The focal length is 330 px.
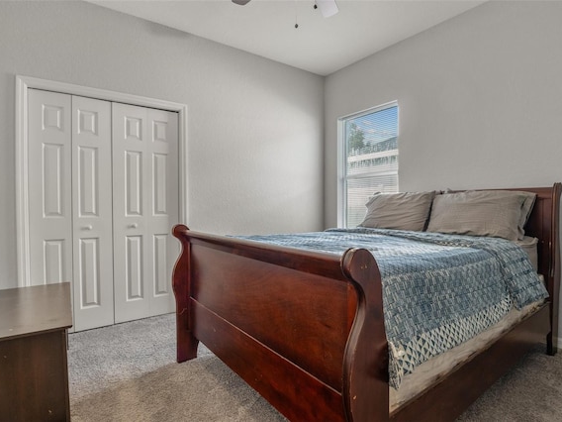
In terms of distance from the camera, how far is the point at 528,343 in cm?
179

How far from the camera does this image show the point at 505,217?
81.8 inches

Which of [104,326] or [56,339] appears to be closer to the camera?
[56,339]

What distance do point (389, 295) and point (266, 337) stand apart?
0.60m

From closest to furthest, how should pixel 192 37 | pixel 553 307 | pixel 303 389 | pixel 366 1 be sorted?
1. pixel 303 389
2. pixel 553 307
3. pixel 366 1
4. pixel 192 37

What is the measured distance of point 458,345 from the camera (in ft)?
4.07

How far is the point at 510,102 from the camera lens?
243 cm

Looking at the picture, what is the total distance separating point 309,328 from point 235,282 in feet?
1.86

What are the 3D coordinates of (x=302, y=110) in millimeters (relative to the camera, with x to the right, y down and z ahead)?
(263, -1219, 3963)

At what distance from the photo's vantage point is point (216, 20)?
292cm

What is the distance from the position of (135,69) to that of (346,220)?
269cm

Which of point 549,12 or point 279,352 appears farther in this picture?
point 549,12

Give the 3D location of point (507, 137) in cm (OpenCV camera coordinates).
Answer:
(174, -57, 245)

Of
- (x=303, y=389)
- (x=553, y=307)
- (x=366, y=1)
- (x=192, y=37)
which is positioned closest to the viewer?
(x=303, y=389)

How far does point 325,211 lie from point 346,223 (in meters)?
0.34

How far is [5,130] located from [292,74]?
275cm

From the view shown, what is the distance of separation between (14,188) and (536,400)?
345 centimetres

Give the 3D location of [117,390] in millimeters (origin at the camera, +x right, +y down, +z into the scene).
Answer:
(-869, 956, 1777)

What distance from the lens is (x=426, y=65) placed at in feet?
9.75

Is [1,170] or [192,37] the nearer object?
[1,170]

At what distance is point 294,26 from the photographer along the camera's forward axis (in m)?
2.98

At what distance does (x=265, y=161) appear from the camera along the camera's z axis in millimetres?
3668

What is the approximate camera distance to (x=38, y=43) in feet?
8.26
